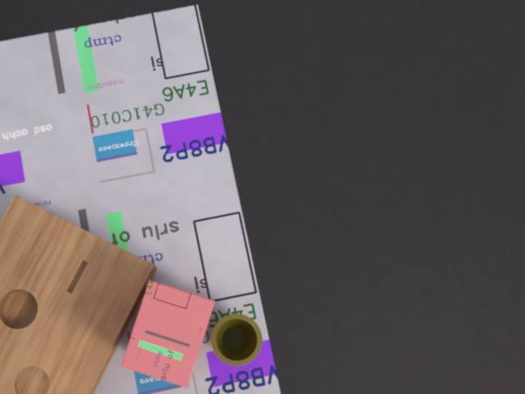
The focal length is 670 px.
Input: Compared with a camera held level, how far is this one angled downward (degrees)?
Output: approx. 78 deg
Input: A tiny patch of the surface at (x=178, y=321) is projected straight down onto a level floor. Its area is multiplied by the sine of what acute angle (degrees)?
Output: approx. 90 deg
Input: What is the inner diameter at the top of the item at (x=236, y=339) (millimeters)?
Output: approx. 39 millimeters
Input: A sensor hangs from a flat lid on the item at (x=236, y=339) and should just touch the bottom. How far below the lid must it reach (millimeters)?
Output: approx. 51 millimeters
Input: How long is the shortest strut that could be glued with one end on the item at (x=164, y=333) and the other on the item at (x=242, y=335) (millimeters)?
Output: approx. 8 millimeters
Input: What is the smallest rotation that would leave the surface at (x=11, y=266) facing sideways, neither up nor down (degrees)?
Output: approx. 90 deg
